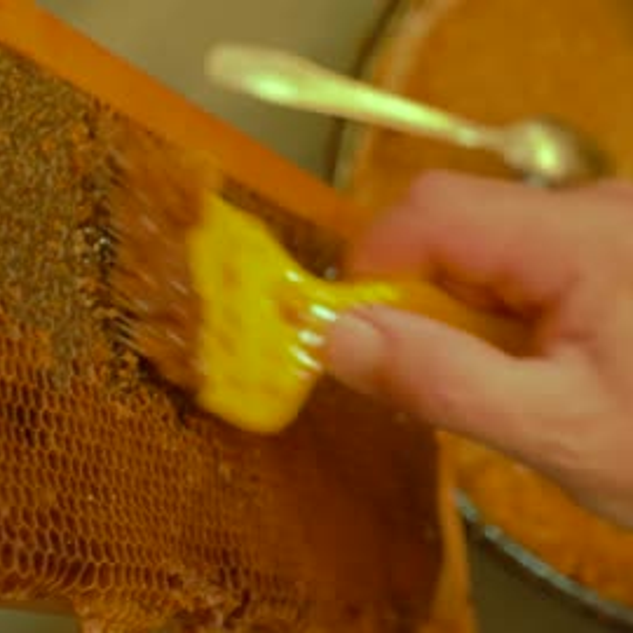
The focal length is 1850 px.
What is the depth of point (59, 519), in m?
0.52
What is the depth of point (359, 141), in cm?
82.3
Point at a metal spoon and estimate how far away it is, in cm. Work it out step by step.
Location: (404, 116)
Endpoints: (207, 59), (606, 167)
Apparent size = √((606 − 207)² + (167 − 59)²) = 413 px
Physical size ≈ 16.5 cm
Distance from the camera = focal length × physical size / apparent size = 1850 × 16.5 / 413 = 73.9 cm
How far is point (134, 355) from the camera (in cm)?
56.1
